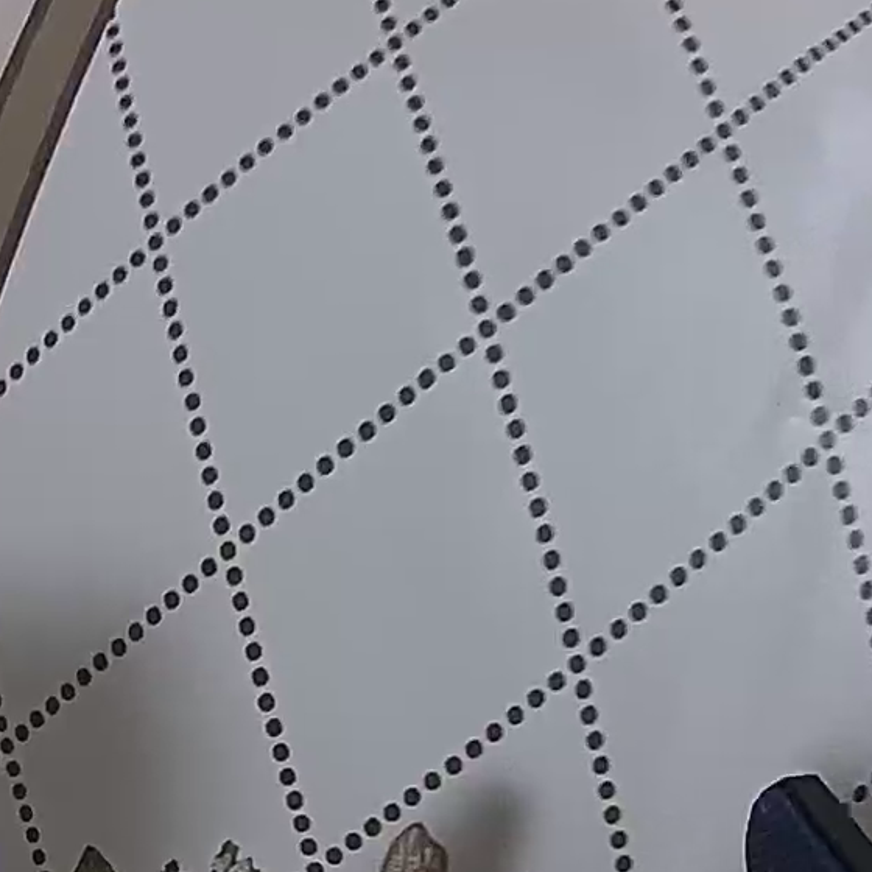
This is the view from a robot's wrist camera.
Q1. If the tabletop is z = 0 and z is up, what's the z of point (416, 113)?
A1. 0.0 centimeters

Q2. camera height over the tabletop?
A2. 17.2 centimeters

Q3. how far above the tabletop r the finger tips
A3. 4.1 centimeters

